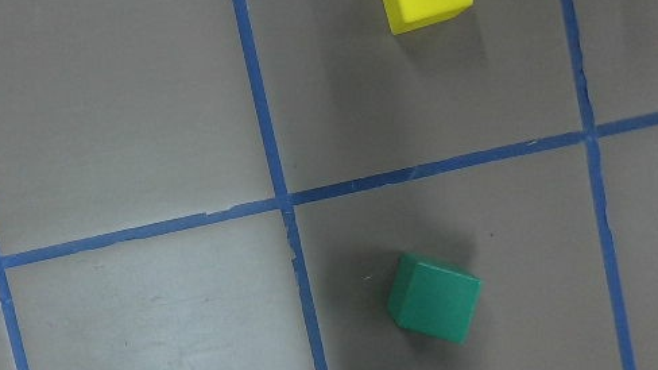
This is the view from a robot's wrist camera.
### Looking at the green cube, how wide is it? Tell me briefly.
roughly 6.1cm

